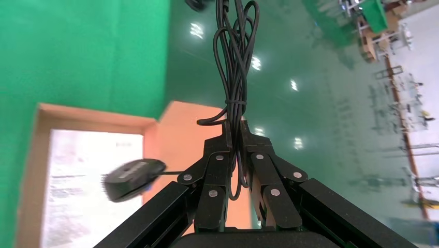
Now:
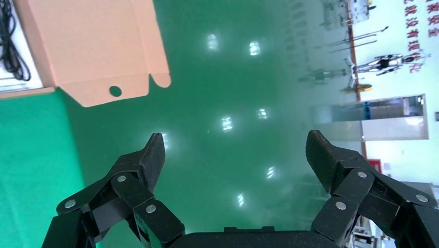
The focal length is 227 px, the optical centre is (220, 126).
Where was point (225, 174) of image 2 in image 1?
out of view
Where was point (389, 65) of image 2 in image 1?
out of view
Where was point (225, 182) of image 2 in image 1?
out of view
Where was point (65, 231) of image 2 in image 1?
on the gripper
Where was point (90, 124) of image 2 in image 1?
out of view
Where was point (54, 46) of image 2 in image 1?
hidden
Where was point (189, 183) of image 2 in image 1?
out of view
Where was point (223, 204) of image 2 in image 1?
out of view
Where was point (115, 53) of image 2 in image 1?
hidden
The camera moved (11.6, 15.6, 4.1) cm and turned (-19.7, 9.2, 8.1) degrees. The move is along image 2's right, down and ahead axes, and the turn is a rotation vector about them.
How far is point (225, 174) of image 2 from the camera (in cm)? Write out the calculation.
In image 1: out of view, so can't triangulate
Estimated depth ≈ 66.7 cm
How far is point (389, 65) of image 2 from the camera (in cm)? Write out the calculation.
In image 1: out of view, so can't triangulate
Estimated depth ≈ 387.3 cm
